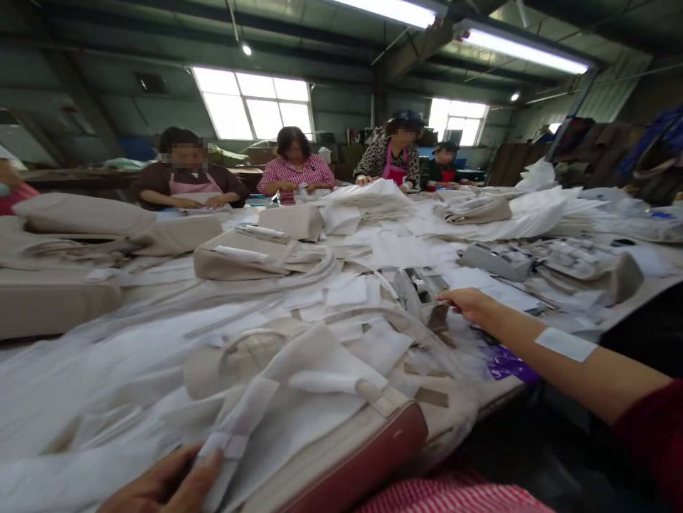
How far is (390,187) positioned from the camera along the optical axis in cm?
109.3

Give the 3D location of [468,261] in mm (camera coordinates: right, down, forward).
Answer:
(450, 25, 716)

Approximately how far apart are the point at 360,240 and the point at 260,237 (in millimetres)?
358

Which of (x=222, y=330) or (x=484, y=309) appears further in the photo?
(x=222, y=330)

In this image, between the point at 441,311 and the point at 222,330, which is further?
the point at 222,330

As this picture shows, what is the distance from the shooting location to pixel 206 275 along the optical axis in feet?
2.407

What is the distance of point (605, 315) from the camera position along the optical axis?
1.531ft

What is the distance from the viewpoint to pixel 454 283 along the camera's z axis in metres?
0.582

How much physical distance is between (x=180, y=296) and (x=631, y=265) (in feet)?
4.513

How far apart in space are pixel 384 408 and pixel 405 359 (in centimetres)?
19.9

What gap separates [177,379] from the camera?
1.367ft

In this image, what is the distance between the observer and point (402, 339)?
450 millimetres

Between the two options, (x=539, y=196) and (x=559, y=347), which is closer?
(x=559, y=347)

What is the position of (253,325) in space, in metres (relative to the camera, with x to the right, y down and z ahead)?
(-0.193, 0.210, 0.546)

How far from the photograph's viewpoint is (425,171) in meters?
2.111

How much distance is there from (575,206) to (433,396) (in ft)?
3.998

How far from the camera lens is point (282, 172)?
1652 millimetres

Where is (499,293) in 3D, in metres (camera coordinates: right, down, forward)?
(0.373, 0.117, 0.465)

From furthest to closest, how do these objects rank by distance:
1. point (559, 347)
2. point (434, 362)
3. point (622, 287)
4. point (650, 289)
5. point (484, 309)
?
1. point (650, 289)
2. point (622, 287)
3. point (434, 362)
4. point (484, 309)
5. point (559, 347)

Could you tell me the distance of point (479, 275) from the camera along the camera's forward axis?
61.0 cm

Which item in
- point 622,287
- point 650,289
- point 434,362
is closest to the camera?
point 434,362

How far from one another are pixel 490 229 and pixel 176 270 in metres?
1.136

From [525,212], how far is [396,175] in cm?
105.4
